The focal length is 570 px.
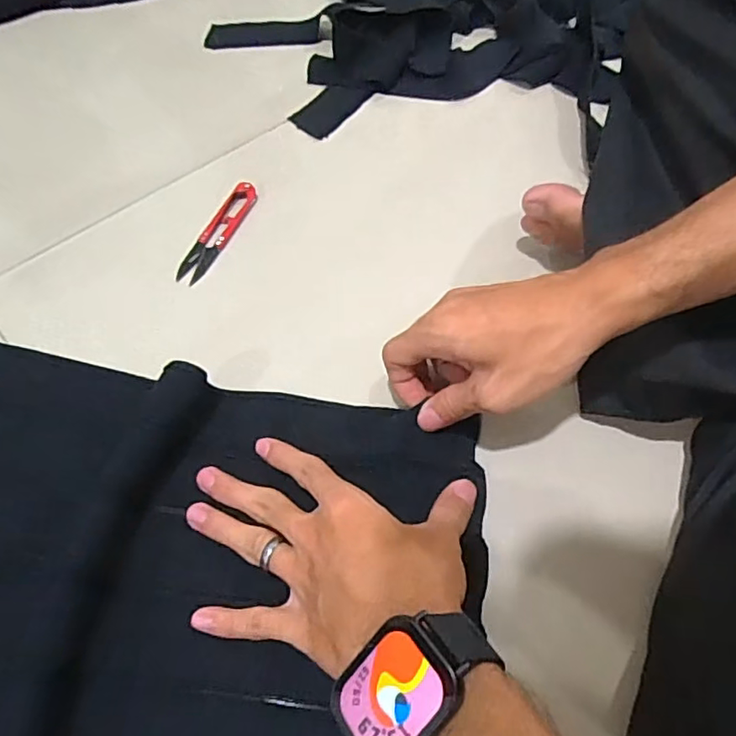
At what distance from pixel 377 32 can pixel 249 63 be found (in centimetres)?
13.9

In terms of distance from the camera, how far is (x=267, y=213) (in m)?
0.486

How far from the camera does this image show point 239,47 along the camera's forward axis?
2.004ft

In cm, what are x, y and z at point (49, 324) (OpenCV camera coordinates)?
(-23.7, -3.2, 42.3)

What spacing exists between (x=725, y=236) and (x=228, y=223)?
356 millimetres

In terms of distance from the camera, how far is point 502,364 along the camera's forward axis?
30.7 centimetres

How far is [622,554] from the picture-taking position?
343mm

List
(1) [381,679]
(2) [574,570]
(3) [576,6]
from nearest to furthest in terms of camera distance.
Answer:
(1) [381,679] < (2) [574,570] < (3) [576,6]

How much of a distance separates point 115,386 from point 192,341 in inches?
2.39

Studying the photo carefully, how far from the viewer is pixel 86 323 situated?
424 millimetres

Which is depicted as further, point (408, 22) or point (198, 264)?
point (408, 22)

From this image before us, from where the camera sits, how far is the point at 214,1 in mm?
655

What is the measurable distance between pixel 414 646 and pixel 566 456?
0.201 meters

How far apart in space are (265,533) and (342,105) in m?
0.420

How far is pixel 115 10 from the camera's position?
63.6cm

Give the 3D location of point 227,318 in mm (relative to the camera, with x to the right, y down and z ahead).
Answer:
(-106, -38, 429)

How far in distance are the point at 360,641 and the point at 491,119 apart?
0.501m

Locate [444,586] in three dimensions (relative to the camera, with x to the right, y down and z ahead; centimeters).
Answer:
(3.4, 9.7, 25.4)

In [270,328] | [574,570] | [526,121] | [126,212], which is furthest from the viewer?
[526,121]

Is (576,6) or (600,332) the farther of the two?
(576,6)

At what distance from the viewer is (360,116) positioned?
0.550 meters

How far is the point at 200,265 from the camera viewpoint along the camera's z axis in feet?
1.489
